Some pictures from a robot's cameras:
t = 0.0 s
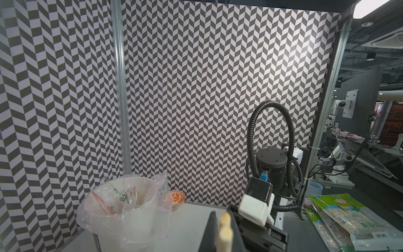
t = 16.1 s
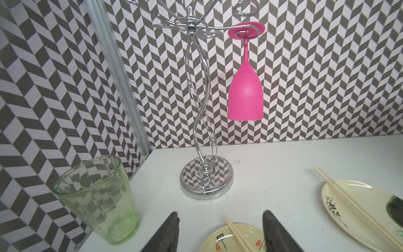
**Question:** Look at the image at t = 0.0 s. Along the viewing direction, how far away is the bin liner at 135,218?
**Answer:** Roughly 38.2 centimetres.

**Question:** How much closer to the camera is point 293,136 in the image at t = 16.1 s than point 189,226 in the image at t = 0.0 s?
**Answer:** 10.6 centimetres.

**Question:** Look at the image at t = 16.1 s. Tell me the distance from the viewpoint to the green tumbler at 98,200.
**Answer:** Roughly 20.3 centimetres.

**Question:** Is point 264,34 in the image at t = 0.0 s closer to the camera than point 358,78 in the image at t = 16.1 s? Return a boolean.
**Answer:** False

